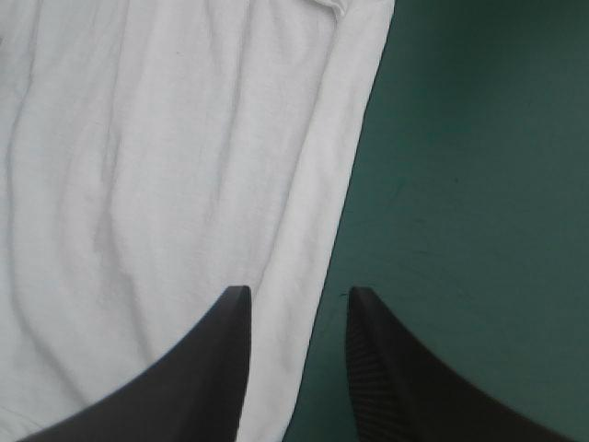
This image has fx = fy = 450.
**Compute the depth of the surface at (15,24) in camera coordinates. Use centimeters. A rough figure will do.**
40 cm.

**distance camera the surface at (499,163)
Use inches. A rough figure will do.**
12 in.

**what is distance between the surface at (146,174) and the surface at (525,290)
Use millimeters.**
262 mm.

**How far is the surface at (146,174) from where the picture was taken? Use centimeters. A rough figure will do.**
33 cm.

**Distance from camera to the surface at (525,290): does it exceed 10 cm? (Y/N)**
Y.

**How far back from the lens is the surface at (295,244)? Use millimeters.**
294 mm.

